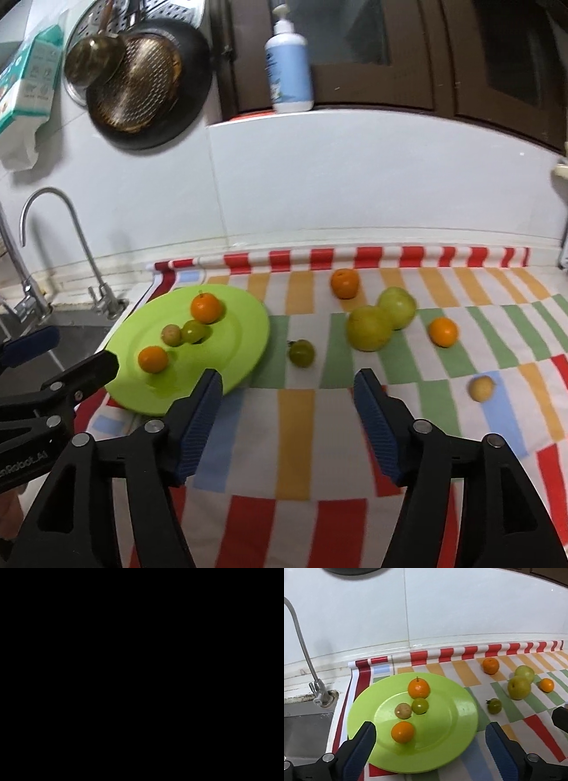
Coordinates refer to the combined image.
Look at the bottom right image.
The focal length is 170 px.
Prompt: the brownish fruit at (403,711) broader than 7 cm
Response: no

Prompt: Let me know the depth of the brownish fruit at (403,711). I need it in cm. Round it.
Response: It's about 27 cm away.

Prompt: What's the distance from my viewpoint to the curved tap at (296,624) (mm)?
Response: 224 mm, roughly.

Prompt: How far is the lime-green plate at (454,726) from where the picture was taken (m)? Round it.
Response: The camera is 0.26 m from the lime-green plate at (454,726).

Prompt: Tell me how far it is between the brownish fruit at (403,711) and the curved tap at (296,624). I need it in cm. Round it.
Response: Close to 26 cm.

